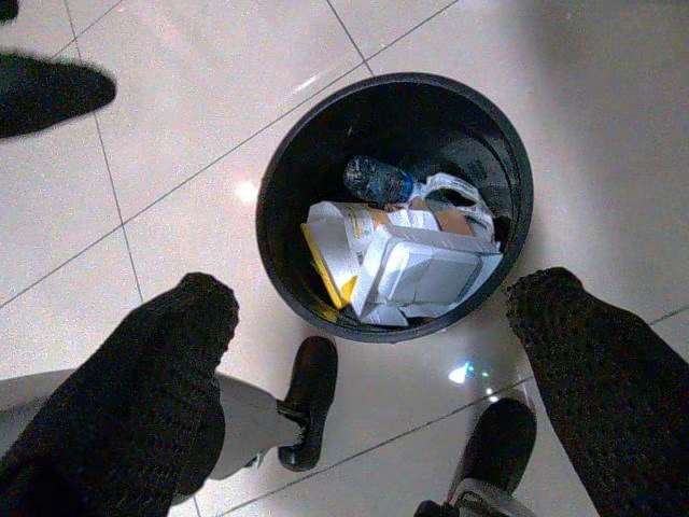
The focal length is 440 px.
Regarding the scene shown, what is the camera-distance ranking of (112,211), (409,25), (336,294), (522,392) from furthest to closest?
(112,211), (409,25), (522,392), (336,294)

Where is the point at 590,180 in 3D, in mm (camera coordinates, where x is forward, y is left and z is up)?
(545, -307, 93)

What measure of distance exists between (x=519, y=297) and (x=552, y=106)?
573 millimetres

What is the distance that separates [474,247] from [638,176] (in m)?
0.261

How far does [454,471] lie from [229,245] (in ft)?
1.558

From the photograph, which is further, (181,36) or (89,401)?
(181,36)

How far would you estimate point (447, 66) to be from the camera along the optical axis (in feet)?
2.108

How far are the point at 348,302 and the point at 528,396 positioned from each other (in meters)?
0.271

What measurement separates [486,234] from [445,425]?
0.262 meters

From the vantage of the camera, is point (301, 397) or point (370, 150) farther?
point (301, 397)

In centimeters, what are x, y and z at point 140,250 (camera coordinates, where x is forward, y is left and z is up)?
(79.8, 38.1, 0.8)

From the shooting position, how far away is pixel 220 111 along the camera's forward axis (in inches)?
31.22

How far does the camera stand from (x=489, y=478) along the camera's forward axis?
0.477 m

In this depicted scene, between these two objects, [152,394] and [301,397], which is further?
[301,397]

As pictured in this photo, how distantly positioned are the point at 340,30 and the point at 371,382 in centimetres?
57.0

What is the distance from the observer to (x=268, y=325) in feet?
2.201

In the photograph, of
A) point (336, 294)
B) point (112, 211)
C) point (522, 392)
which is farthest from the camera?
point (112, 211)

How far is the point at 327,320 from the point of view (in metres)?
0.399

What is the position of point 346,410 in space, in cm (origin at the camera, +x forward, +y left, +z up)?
(61.0, 0.1, -21.9)

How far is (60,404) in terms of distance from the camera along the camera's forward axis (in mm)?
63

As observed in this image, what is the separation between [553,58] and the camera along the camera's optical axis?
58.7 cm

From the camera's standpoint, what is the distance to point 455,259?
0.427 metres

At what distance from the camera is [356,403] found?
60.6 cm
